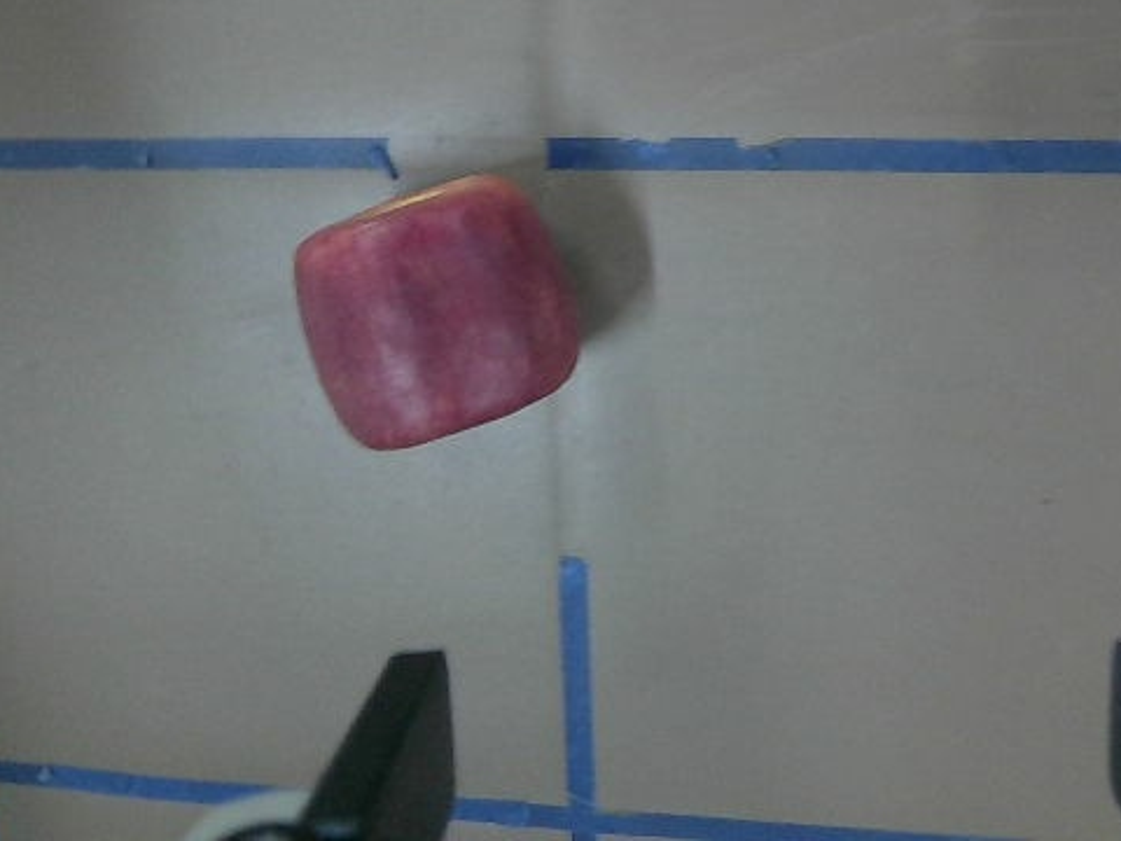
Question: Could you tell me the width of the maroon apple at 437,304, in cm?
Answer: 7.1 centimetres

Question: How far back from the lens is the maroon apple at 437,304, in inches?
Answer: 11.1 inches

